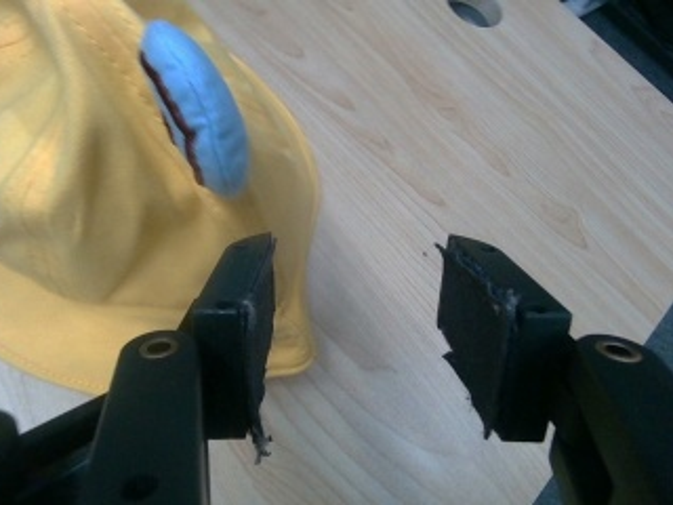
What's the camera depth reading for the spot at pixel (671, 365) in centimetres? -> 107.3
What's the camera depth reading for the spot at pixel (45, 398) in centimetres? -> 18.6
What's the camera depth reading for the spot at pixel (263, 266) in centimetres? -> 9.0
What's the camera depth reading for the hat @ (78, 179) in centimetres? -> 12.4
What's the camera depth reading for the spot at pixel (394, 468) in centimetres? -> 21.6
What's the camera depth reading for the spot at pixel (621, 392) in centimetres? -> 6.1
